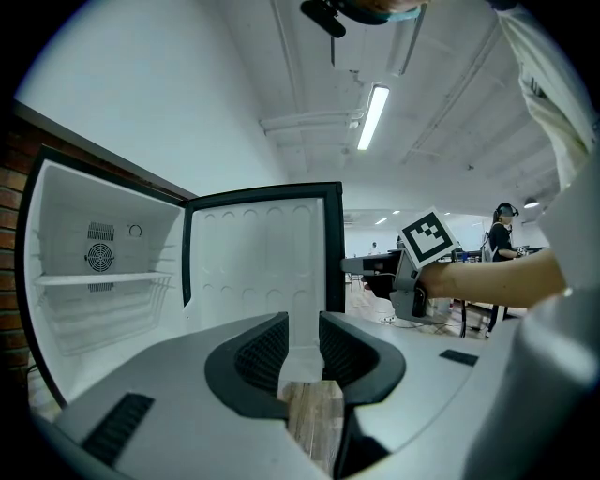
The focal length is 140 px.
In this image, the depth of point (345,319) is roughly 3.7 in.
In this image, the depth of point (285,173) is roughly 114.0 in.
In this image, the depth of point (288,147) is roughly 92.9 in.
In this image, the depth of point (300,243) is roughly 10.4 in.
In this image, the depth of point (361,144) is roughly 79.5 in.
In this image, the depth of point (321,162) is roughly 111.6 in.
